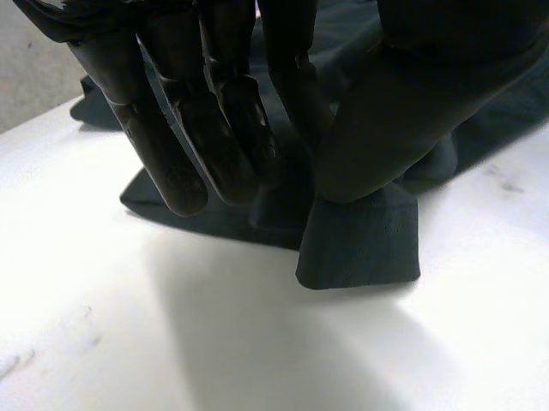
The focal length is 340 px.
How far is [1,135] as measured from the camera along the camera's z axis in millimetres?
577

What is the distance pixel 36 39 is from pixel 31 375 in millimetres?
606

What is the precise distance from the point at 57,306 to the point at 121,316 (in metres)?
0.047

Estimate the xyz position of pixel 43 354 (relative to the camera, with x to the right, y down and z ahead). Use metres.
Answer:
(-0.123, 0.078, 0.177)

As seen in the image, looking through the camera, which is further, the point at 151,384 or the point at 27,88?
the point at 27,88

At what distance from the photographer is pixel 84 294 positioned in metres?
0.202

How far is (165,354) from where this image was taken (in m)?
0.162

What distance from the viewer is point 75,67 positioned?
0.606 metres

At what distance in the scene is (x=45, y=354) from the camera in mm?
177

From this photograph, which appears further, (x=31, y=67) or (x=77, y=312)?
(x=31, y=67)

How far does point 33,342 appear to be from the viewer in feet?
0.602

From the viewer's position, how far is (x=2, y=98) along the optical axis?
0.571 m

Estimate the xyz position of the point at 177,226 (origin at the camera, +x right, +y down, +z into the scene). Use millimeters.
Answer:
(-66, 12, 226)

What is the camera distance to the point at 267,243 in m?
0.197

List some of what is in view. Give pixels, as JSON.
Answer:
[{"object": "shorts", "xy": [360, 248]}]

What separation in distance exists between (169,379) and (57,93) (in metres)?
0.642

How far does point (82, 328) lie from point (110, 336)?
2.0 centimetres
